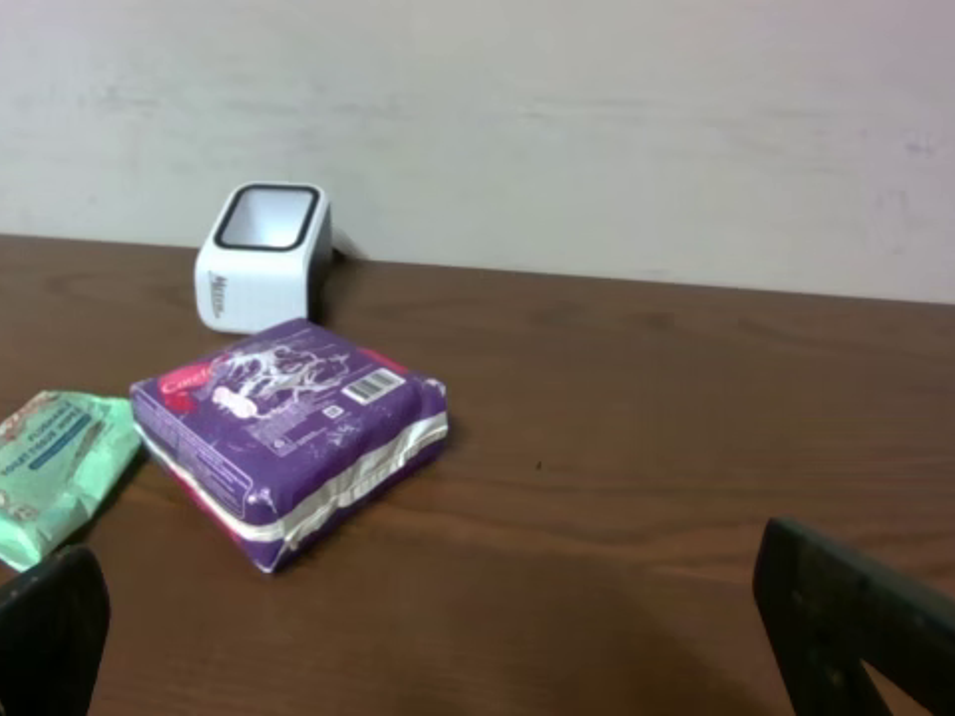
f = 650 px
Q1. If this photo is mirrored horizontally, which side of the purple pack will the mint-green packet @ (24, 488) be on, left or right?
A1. right

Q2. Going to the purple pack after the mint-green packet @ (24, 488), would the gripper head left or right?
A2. right

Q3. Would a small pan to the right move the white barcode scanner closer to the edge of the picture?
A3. yes

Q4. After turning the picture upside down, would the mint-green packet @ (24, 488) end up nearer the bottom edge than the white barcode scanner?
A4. no

